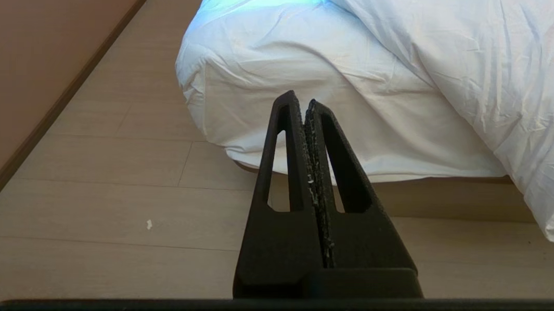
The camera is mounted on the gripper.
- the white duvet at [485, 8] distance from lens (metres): 0.536
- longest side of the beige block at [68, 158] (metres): 0.528
